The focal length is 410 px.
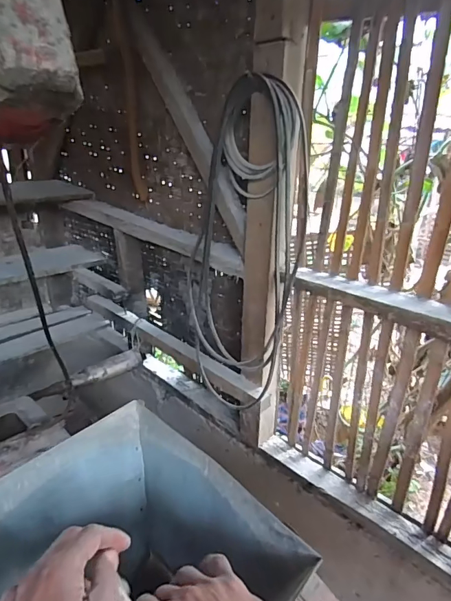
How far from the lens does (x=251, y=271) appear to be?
1.12 meters

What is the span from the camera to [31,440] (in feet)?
3.50

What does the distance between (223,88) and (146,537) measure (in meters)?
1.01

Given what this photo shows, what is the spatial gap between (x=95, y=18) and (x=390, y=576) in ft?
5.84

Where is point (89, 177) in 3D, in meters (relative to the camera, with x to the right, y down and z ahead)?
(-0.543, -0.488, 1.630)

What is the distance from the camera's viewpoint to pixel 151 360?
1723 mm

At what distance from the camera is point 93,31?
1.23 meters

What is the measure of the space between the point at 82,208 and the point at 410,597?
1.65 m

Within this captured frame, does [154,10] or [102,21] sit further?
[102,21]

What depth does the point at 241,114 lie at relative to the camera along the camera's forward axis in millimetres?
1056

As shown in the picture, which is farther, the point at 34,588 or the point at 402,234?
the point at 402,234

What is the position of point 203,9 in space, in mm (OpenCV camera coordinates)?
(-54, -724, 1019)

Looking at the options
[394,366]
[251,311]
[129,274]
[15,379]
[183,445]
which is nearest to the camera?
[183,445]

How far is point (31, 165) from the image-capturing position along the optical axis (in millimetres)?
1758

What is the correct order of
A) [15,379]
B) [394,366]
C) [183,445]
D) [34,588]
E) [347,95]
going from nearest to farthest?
[34,588]
[183,445]
[347,95]
[394,366]
[15,379]

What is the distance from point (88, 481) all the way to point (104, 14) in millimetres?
1294

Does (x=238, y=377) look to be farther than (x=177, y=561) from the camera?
Yes

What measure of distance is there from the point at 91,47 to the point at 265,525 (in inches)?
54.64

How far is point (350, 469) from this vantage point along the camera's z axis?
1220mm

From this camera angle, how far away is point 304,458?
1.31 m

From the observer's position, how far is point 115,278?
172.2cm

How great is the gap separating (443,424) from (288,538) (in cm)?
78.6

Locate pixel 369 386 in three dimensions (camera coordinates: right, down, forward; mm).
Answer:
(381, 228, 1084)
